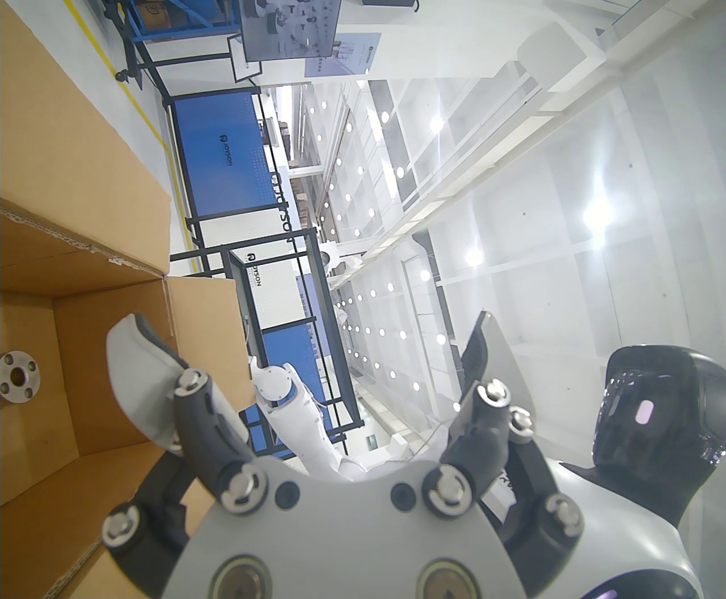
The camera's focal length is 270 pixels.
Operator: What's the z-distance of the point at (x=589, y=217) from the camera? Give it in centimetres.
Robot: 319 cm.
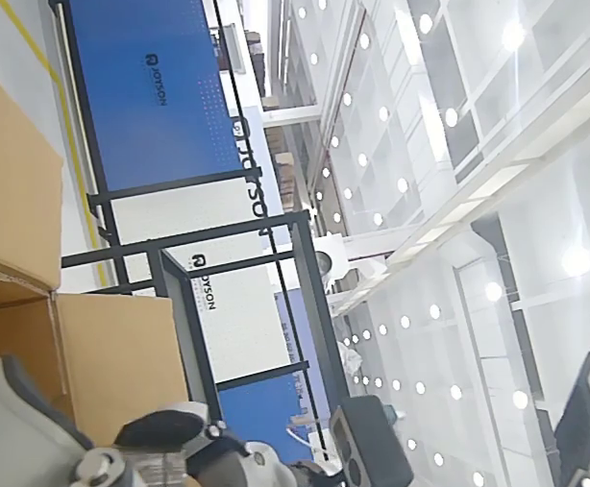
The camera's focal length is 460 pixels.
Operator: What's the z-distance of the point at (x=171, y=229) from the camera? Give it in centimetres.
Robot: 340 cm.
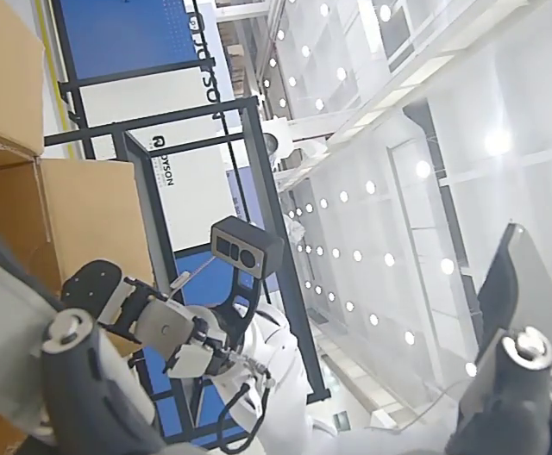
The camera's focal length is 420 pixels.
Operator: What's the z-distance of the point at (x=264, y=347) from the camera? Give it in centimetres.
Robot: 47 cm.
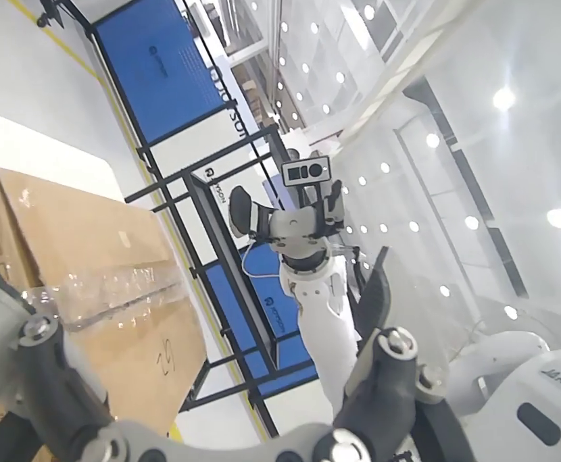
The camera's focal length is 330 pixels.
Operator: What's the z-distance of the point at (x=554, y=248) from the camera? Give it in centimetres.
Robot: 429 cm.
